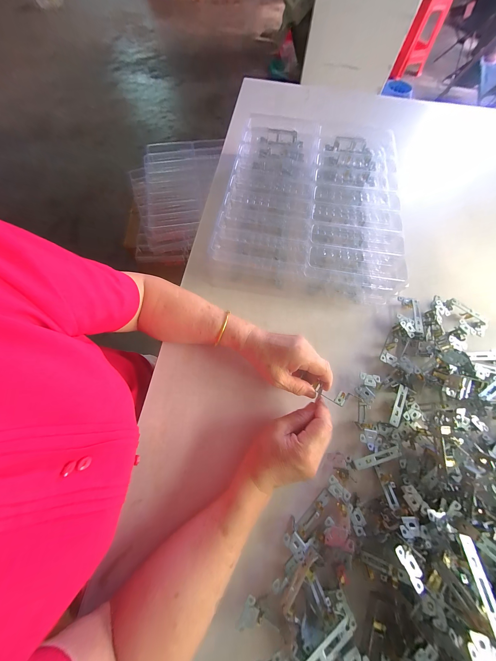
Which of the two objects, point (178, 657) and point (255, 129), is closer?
point (178, 657)

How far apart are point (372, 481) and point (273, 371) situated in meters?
0.226

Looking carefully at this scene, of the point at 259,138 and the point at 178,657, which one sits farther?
the point at 259,138

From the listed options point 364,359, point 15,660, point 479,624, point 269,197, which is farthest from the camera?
point 269,197

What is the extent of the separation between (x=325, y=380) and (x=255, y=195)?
39.5 centimetres

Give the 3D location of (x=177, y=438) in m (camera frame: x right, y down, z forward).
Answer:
(-0.111, 0.171, 0.333)

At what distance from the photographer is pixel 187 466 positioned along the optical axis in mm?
315

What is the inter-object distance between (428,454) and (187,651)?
1.184ft

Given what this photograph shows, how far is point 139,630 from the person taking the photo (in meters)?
0.210

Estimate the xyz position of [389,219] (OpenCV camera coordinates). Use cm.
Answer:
(27.7, -21.7, 41.1)

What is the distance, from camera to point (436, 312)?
39.9 cm

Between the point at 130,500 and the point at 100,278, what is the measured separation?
31.2 centimetres

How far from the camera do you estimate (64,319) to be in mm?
229

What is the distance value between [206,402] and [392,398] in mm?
318

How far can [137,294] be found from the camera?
1.089 feet

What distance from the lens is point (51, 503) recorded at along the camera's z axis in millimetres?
180

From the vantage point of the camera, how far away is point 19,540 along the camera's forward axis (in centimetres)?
15.7

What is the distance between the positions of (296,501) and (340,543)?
0.069 m

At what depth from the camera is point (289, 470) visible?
0.256m

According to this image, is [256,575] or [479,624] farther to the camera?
[256,575]

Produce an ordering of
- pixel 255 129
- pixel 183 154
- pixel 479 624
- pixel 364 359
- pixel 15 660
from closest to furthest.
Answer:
pixel 15 660 → pixel 479 624 → pixel 364 359 → pixel 255 129 → pixel 183 154

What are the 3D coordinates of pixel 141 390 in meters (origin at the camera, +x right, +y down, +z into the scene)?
(-0.197, 0.112, 0.390)

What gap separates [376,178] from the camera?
1.538 ft
